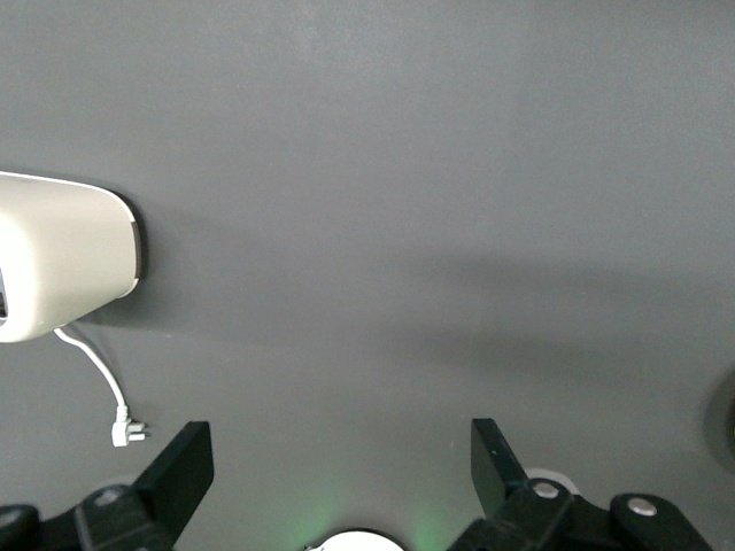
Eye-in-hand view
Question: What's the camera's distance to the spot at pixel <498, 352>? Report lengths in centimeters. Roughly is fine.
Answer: 52 centimeters

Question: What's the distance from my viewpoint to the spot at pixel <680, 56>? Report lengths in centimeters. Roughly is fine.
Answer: 41 centimeters

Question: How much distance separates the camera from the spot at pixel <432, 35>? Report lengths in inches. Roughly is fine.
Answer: 17 inches

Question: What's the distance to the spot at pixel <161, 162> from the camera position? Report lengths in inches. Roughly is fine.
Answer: 20 inches

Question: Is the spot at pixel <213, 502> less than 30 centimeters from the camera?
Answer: no

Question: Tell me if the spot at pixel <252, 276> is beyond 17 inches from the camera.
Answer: yes

